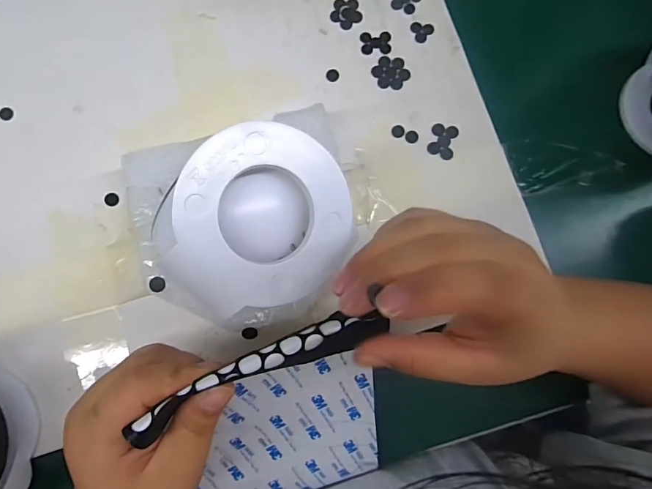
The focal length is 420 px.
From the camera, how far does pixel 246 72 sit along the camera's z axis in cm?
33.8

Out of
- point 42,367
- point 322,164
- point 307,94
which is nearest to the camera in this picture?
point 322,164

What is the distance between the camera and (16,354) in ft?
0.915

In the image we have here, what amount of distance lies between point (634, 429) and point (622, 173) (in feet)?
0.645

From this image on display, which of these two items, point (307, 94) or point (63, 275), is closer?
point (63, 275)

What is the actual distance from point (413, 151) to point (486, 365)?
20.2 centimetres

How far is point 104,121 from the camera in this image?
31.7 cm

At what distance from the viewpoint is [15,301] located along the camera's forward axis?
0.934 feet

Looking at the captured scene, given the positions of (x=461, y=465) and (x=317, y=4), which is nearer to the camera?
(x=461, y=465)

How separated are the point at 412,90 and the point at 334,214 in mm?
190

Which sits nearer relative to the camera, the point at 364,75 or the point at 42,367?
the point at 42,367

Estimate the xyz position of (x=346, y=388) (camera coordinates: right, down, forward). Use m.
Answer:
(0.011, 0.083, 0.246)

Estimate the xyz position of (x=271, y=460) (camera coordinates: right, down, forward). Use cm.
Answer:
(-3.5, 13.5, 26.3)

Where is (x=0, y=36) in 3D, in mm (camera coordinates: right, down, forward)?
(-252, -161, 304)

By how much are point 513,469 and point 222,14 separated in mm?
391

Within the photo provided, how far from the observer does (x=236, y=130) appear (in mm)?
191

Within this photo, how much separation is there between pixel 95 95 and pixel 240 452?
28.3cm

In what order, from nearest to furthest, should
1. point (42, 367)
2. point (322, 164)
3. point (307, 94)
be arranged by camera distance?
point (322, 164), point (42, 367), point (307, 94)

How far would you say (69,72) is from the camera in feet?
1.029

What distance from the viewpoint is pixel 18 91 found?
1.009 feet

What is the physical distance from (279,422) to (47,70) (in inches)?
12.34

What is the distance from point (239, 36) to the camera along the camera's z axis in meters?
0.341

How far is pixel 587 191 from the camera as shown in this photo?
1.181 ft
